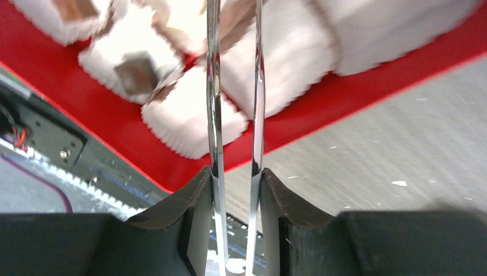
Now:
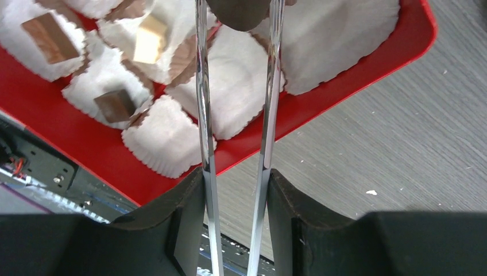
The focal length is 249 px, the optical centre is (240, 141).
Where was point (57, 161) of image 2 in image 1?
[65, 134]
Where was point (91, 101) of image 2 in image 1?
[109, 70]
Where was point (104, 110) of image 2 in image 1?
[124, 81]
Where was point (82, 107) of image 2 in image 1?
[98, 76]
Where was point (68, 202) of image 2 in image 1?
[73, 177]
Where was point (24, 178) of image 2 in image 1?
[26, 150]
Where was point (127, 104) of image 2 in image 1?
[149, 75]
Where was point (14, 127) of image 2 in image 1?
[18, 96]
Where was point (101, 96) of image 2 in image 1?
[122, 65]
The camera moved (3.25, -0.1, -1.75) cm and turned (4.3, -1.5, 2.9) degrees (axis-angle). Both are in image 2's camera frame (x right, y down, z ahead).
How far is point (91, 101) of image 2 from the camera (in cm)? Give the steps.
In image 1: (109, 70)
Lens distortion: small
Without the rotation = (109, 70) rotated by (-4.3, 1.5, -2.9) degrees = (117, 97)
Shift in x = 117 − 91 = 26 px
Pixels from centre = 117 − 240 = -123 px
Depth = (focal length × move right − pixels from centre × move ahead) / shift = (249 × 3.25 − (-123) × (-1.75)) / 26 = (809.25 − 215.25) / 26 = 594 / 26 = 22.8 cm
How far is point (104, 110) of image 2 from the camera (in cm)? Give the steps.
In image 1: (124, 81)
Lens distortion: small
Without the rotation = (124, 81) rotated by (-4.3, 1.5, -2.9) degrees = (131, 107)
Shift in x = 131 − 104 = 27 px
Pixels from centre = 131 − 240 = -109 px
Depth = (focal length × move right − pixels from centre × move ahead) / shift = (249 × 3.25 − (-109) × (-1.75)) / 27 = (809.25 − 190.75) / 27 = 618.5 / 27 = 22.9 cm
